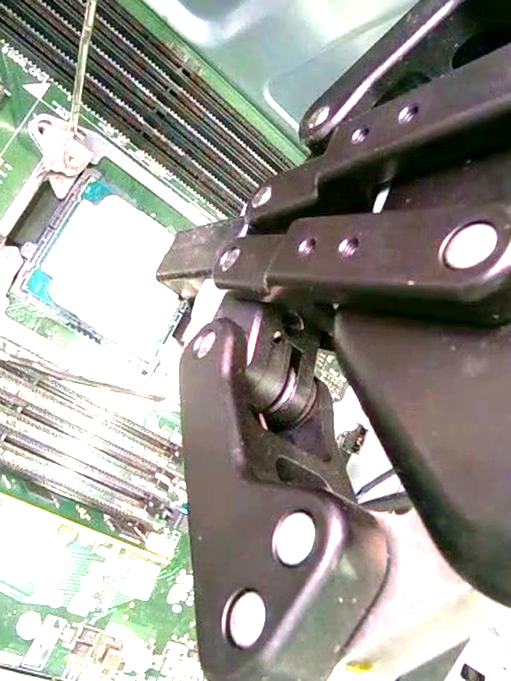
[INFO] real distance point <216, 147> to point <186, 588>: 6.9 inches.
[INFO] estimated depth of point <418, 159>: 3.3 inches.
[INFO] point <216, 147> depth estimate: 8.7 inches.
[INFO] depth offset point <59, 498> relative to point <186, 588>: -1.7 inches.
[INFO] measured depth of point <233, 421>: 3.8 inches.
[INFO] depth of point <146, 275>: 8.0 inches.
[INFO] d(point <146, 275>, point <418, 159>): 5.3 inches.
